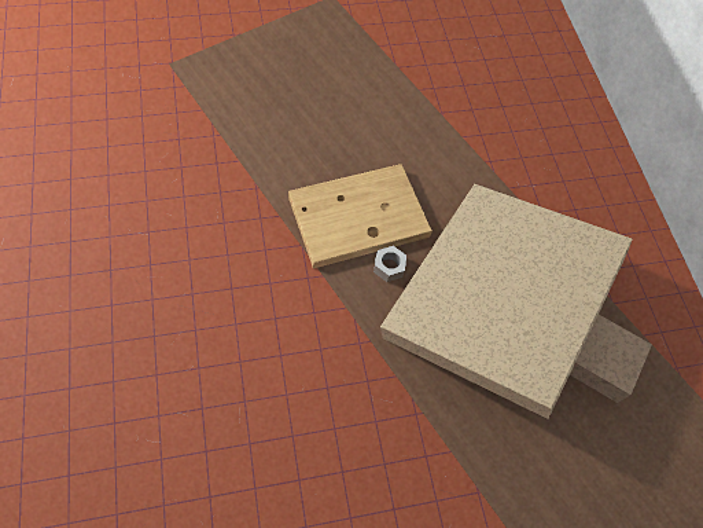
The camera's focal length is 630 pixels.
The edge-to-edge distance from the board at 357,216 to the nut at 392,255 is 0.5cm.
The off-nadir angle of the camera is 28°.
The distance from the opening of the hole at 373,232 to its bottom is 0.7cm.
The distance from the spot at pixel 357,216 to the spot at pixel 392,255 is 4.7cm.
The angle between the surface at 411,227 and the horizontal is 1°.
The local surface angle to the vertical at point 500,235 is 75°.
